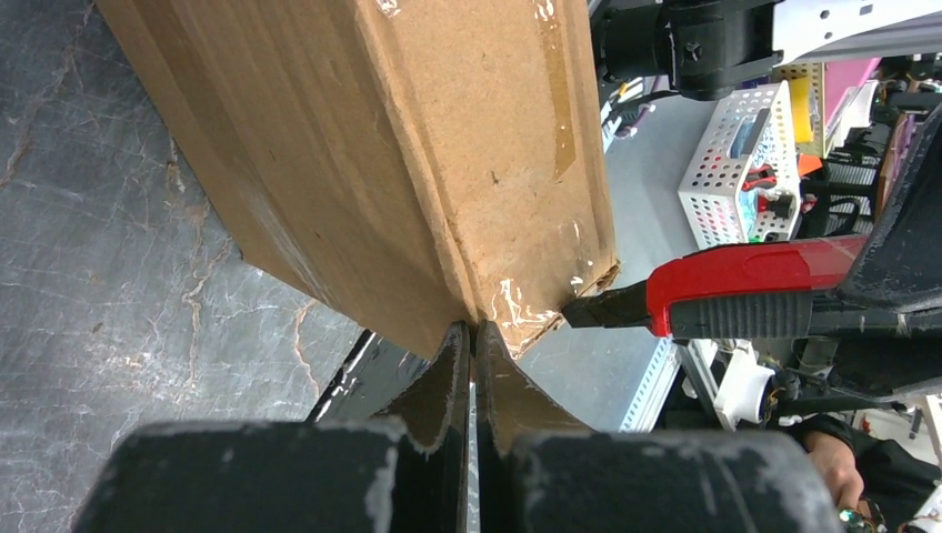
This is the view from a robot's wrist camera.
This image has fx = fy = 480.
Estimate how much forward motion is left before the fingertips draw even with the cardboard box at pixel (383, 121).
around 1.5 cm
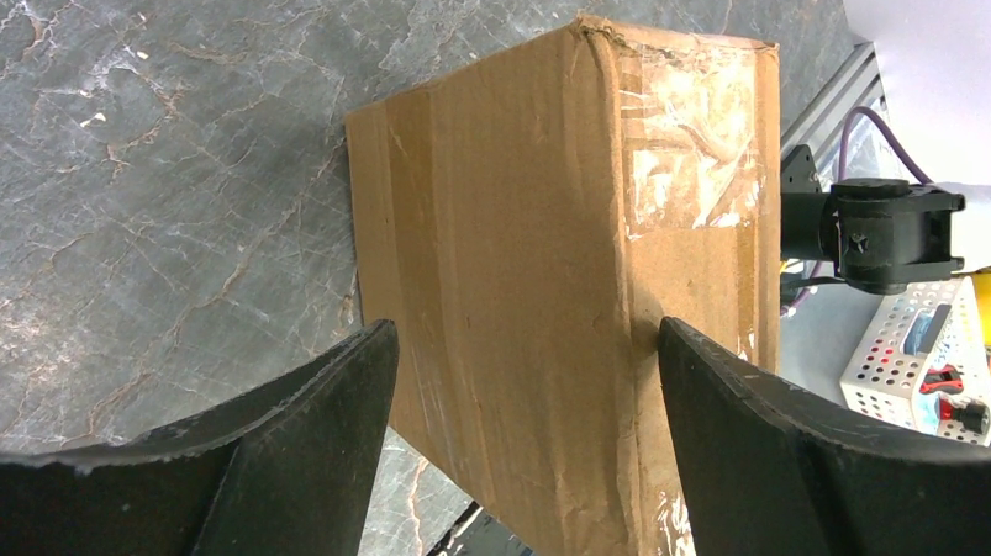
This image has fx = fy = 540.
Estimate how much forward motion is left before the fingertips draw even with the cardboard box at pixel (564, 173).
around 2.4 cm
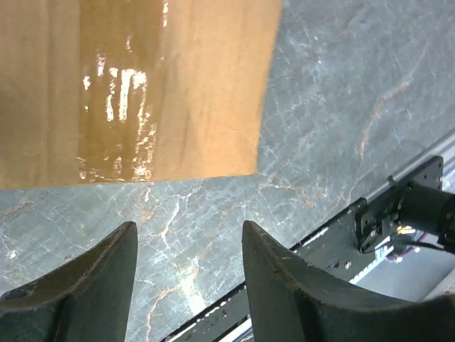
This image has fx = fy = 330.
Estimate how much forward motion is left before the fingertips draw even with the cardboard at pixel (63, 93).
around 5.2 cm
